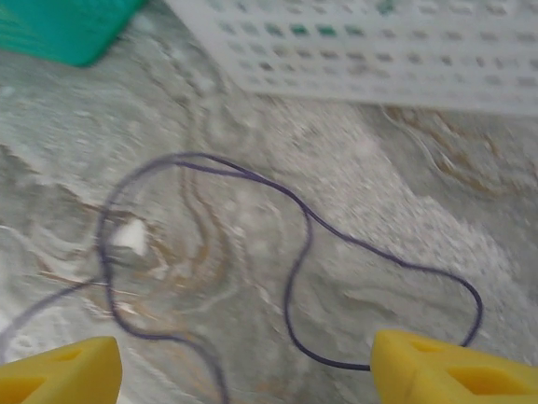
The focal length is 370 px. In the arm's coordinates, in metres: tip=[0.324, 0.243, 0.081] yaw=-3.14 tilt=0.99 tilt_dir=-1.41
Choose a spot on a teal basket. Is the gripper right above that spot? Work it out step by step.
Teal basket: at (64, 25)
Going straight down, the gripper lands at: (280, 376)
Error right in the image ≈ -0.114 m
Error up in the image ≈ 0.197 m
Image right, in the arm's axes = (cos(yaw), sin(yaw)) = (cos(-3.14), sin(-3.14)) = (-1.000, -0.002)
Image up, in the arm's axes = (-sin(yaw), cos(yaw)) = (0.002, -1.000)
Move = error right × image right + error up × image up = -0.114 × (-1.000, -0.002) + 0.197 × (0.002, -1.000) = (0.114, -0.197) m
Target = tip + move = (0.324, 0.243) + (0.114, -0.197) = (0.438, 0.046) m
Length of the move = √(0.114² + (-0.197)²) = 0.228 m
Lined up (within 0.02 m)? 0.228 ≥ 0.02, so no
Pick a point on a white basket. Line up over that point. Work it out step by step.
White basket: at (406, 47)
Going straight down, the gripper lands at: (280, 376)
Error right in the image ≈ 0.062 m
Error up in the image ≈ 0.102 m
Image right, in the arm's axes = (cos(yaw), sin(yaw)) = (cos(-3.14), sin(-3.14)) = (-1.000, -0.002)
Image up, in the arm's axes = (-sin(yaw), cos(yaw)) = (0.002, -1.000)
Move = error right × image right + error up × image up = 0.062 × (-1.000, -0.002) + 0.102 × (0.002, -1.000) = (-0.062, -0.102) m
Target = tip + move = (0.324, 0.243) + (-0.062, -0.102) = (0.262, 0.141) m
Length of the move = √((-0.062)² + (-0.102)²) = 0.119 m
Lined up before moving (within 0.02 m)? 0.119 ≥ 0.02, so no
